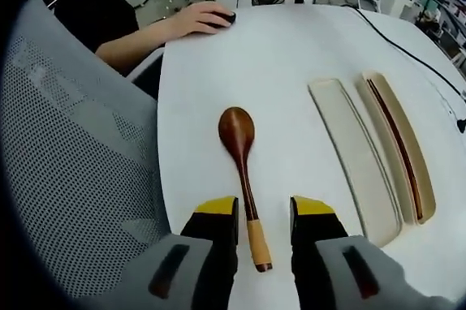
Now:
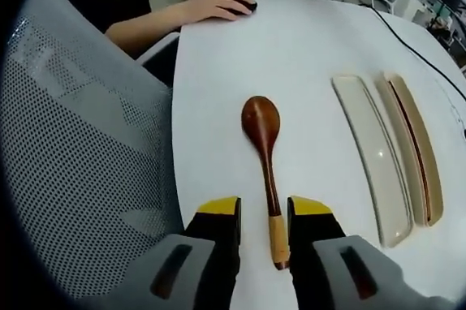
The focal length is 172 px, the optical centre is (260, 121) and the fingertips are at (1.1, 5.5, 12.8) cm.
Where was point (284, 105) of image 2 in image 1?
[260, 113]
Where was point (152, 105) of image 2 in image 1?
[141, 118]
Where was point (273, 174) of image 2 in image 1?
[249, 179]
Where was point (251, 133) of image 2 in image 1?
[227, 142]
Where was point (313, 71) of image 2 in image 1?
[290, 78]
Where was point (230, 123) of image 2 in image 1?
[209, 133]
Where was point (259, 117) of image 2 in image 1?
[235, 127]
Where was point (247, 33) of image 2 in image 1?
[226, 45]
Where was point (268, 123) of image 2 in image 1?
[243, 132]
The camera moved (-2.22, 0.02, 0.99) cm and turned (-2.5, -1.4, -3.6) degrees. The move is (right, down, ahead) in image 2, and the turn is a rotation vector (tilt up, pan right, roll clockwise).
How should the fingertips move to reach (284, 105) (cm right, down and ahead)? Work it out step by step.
Same point in image 1: (260, 113)
Lens distortion: small
Corrected for the turn = (260, 113) rotated by (2.5, 1.4, 3.6) degrees = (265, 106)
Parallax in x = 265 - 284 = -19 px
Pixels from centre = 265 - 260 = 5 px
Depth = (focal length * move right - pixels from centre * move ahead) / parallax = (172 * (-2.22) - 5 * 0.99) / (-19) = (-381.84 - 4.95) / (-19) = -386.79 / (-19) = 20.4 cm
Right of the camera = (x - centre x) * depth / focal length = (284 - 260) * 20.4 / 172 = 2.8 cm
Down from the camera = (y - centre y) * depth / focal length = (105 - 121) * 20.4 / 172 = -1.9 cm
Offset = (right, down, depth) - fingertips = (2.8, -1.9, 20.4) - (1.1, 5.5, 12.8) = (1.7, -7.4, 7.6) cm
Is that point where the fingertips would close? no
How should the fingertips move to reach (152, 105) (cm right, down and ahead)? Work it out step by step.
Same point in image 1: (141, 118)
Lens distortion: too large to triangulate
Estimated depth ≈ 18.8 cm
Right of the camera ≈ -13.8 cm
Down from the camera ≈ -2.1 cm
Offset = (right, down, depth) - fingertips = (-13.8, -2.1, 18.8) - (1.1, 5.5, 12.8) = (-14.9, -7.6, 6.0) cm
Is that point where the fingertips would close? no
